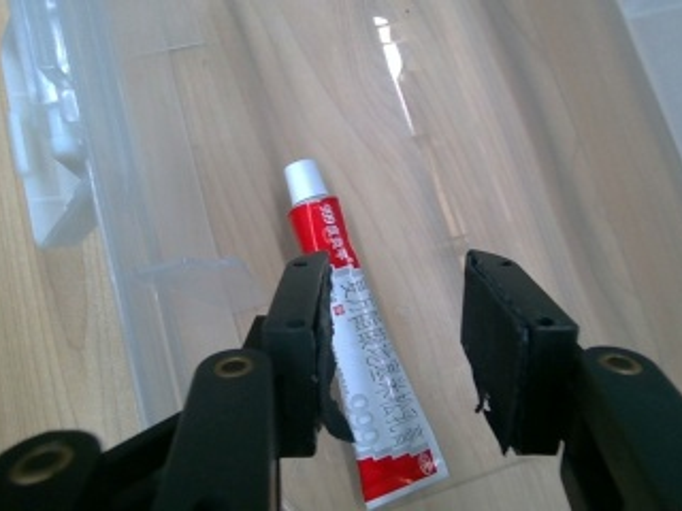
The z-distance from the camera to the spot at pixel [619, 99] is 220 millimeters.
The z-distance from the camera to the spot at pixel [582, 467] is 65 millimeters.
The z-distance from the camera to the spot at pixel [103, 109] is 204 millimeters.
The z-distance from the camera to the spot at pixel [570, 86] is 220 millimeters.
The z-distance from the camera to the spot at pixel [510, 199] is 207 millimeters.
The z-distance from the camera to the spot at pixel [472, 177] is 208 millimeters.
